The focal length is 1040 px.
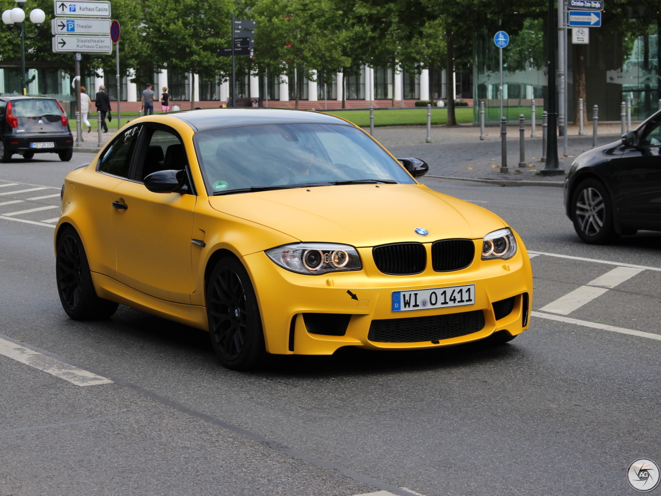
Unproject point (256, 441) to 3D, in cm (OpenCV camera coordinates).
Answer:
(-32, 84, 450)

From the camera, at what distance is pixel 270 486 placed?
12.8 feet

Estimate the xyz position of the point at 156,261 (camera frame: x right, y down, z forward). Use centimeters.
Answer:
(-107, 9, 642)

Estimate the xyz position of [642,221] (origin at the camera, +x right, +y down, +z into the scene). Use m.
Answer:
(3.16, -0.27, 10.52)

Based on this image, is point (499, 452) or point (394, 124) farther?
point (394, 124)

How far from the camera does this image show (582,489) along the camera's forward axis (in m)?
3.86

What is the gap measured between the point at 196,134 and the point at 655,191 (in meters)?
5.55

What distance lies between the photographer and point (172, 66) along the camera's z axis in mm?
73675

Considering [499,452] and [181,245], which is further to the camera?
[181,245]

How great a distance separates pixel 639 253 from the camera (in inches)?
408

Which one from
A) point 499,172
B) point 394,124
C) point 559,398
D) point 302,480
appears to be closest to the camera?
point 302,480

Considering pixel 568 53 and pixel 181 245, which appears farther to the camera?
pixel 568 53

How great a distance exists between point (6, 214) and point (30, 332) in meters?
8.84

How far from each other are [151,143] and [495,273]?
262cm

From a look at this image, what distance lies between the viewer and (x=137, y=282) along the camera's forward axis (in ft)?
21.9

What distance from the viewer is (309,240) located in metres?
5.42

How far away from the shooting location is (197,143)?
21.3ft

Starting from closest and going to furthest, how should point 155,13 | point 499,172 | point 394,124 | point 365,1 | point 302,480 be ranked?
point 302,480 < point 499,172 < point 365,1 < point 394,124 < point 155,13

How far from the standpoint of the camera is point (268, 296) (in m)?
5.41

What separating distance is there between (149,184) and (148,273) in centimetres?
58

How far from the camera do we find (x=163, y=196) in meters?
6.46

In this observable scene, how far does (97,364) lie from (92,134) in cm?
3634

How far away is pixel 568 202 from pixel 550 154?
27.7 feet
